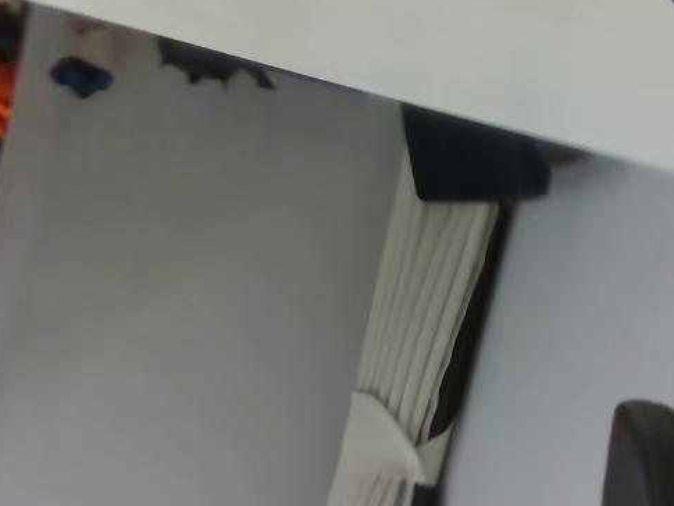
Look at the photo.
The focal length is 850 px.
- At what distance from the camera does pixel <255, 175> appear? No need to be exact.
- around 1.41 m
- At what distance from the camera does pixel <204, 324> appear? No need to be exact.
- around 1.38 m
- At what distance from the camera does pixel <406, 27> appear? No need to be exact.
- around 0.43 m
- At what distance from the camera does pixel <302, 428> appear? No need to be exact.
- around 1.38 m
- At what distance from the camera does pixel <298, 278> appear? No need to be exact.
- around 1.40 m
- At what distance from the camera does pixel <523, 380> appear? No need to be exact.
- around 0.94 m
